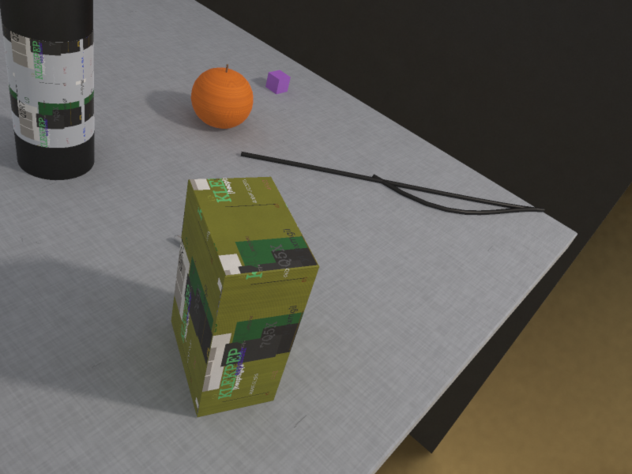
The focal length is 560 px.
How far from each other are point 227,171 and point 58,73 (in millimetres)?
215

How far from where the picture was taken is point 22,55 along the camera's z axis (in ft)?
1.629

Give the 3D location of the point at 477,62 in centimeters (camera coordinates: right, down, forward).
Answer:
(30.2, -32.7, 104.9)

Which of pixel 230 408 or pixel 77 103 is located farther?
pixel 77 103

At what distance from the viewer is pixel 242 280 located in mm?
333

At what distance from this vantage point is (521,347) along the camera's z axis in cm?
193.6

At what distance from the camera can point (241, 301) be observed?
34.7 centimetres

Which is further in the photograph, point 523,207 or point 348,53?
point 348,53

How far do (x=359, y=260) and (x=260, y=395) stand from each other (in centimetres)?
21.6

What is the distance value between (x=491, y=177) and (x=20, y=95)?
86.2 centimetres

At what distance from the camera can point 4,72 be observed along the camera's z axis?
0.713 m

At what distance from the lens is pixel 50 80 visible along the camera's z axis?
0.512m

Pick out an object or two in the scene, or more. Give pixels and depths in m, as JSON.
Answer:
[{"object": "cube", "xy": [277, 81], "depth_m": 0.838}, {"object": "box", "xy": [238, 291], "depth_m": 0.339}]

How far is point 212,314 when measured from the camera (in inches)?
14.02

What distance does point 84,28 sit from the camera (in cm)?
50.5

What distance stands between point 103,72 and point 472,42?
65.5 cm

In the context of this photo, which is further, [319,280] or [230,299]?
[319,280]

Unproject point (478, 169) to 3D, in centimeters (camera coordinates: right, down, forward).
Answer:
(32.7, -13.6, 112.9)
